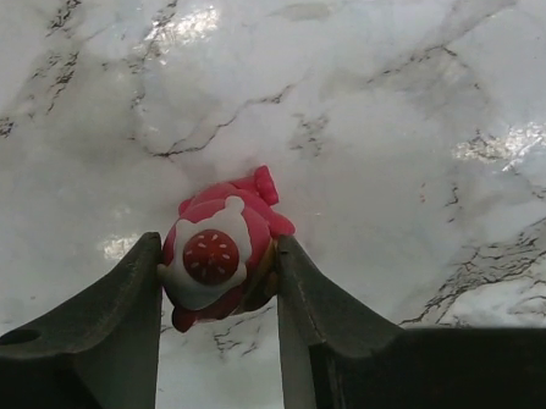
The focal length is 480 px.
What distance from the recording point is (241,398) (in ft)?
0.649

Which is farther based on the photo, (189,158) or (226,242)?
(189,158)

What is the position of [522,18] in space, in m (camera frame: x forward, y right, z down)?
(0.158, 0.081, -0.061)

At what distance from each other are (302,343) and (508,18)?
0.442ft

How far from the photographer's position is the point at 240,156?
17.0 cm

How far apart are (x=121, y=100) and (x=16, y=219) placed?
0.062 meters

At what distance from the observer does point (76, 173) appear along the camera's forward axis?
171mm

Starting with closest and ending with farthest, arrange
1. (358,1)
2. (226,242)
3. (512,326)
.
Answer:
(226,242), (358,1), (512,326)

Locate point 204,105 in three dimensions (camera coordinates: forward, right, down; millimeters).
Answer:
(165, -24, -35)

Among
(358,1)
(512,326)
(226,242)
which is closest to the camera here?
(226,242)

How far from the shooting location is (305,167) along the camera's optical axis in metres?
0.171

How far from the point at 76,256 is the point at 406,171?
0.416 ft

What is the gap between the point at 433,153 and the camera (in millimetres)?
170

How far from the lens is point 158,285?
0.122 meters

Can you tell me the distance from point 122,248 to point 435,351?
0.525 feet

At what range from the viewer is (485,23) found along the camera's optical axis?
0.158m

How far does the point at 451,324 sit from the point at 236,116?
0.113m

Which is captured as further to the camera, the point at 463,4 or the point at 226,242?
the point at 463,4

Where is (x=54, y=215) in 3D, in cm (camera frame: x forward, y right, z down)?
(17.6, -8.2, 0.4)

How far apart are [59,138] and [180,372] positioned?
0.104 m

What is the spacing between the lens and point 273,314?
188mm

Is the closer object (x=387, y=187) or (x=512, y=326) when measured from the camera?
(x=387, y=187)

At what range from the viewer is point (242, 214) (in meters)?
0.128
